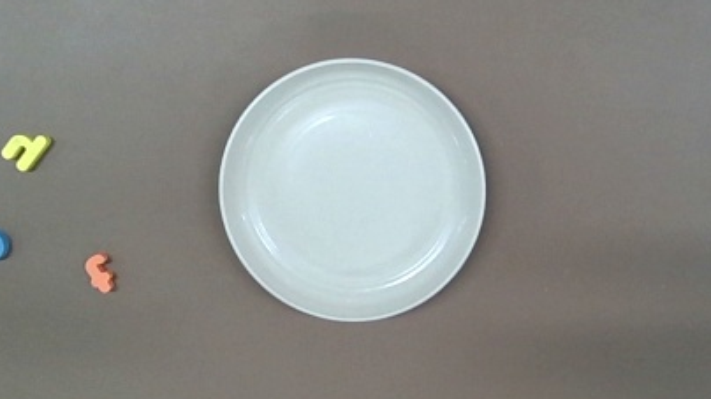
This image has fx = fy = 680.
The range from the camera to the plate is 52 centimetres.
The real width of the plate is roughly 20 centimetres.
